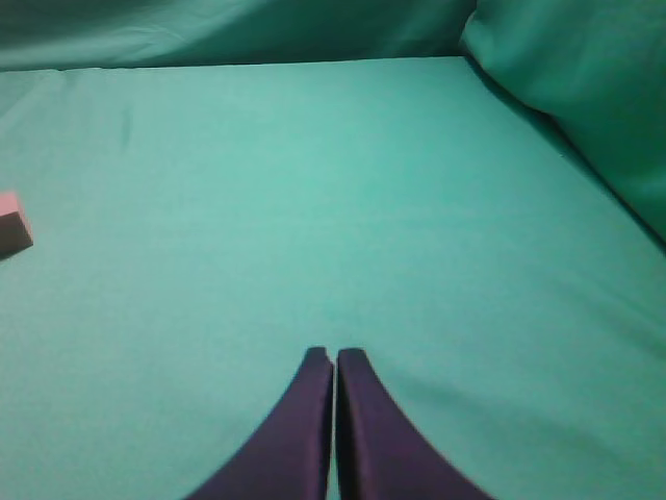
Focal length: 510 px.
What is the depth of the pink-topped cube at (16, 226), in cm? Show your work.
True span ≈ 3.7 cm
Edges: (16, 197), (16, 251)
Apparent span = 251 - 197 = 54 px
Distance = focal length · true span / apparent span = 510 · 3.7 / 54 = 34.9 cm
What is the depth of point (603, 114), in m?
0.400
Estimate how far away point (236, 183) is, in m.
0.411
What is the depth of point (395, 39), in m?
0.683
